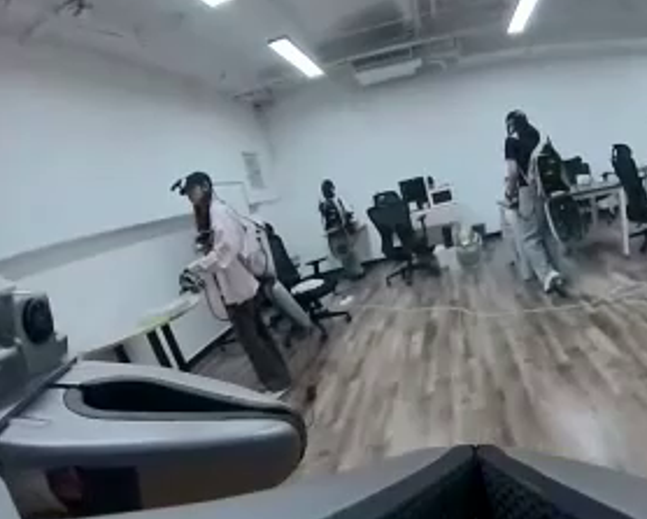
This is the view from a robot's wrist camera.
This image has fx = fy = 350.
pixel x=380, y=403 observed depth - 1.9 m.
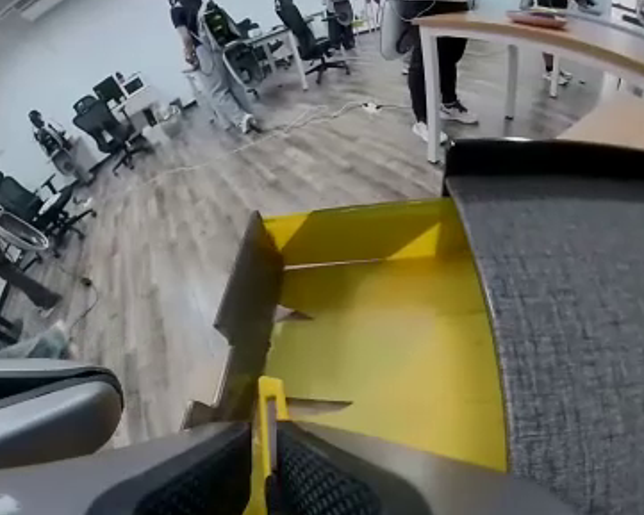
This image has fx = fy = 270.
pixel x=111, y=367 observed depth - 1.0 m.
